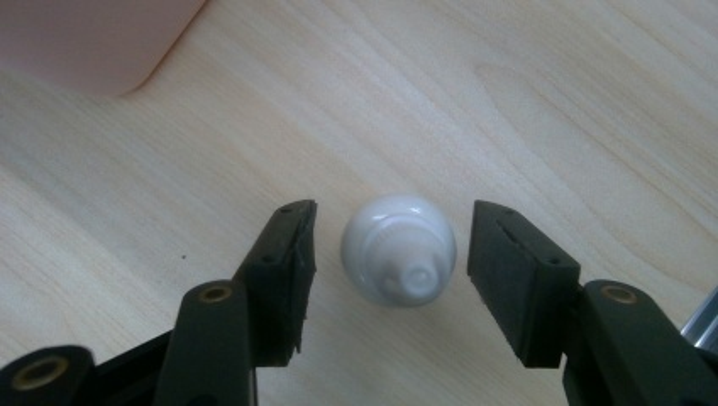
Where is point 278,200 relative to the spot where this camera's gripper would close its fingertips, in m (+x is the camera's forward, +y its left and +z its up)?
(0.039, 0.042, 0.007)

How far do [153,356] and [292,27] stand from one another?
131 millimetres

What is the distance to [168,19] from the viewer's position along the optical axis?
0.486 feet

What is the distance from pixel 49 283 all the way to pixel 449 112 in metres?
0.181

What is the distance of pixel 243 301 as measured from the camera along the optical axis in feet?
0.219

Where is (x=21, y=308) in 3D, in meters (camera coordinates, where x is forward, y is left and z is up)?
(0.153, 0.141, -0.045)

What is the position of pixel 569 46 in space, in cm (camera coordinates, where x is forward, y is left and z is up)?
(14.8, -8.6, 6.3)

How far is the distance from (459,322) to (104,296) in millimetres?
148

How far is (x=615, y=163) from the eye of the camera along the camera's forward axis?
0.488 ft

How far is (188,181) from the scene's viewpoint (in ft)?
0.497

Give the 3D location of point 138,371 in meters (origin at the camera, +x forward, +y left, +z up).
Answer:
(0.062, 0.037, -0.029)

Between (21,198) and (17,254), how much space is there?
23 mm

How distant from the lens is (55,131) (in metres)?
0.152

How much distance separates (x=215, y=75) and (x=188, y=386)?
0.434ft

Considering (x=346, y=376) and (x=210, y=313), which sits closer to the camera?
(x=210, y=313)

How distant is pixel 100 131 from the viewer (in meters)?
0.152

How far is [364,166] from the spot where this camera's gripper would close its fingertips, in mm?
44

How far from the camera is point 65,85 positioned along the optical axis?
0.152 meters

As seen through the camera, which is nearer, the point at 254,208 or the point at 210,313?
the point at 210,313

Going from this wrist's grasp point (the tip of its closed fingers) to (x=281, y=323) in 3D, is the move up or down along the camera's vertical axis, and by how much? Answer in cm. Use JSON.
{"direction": "down", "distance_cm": 1.8}

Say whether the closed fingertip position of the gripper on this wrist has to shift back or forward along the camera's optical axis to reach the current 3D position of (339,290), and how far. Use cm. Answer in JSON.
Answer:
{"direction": "forward", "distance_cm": 3.9}

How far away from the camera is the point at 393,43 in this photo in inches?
5.88

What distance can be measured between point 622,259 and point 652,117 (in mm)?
59

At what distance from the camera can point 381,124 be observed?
0.150m
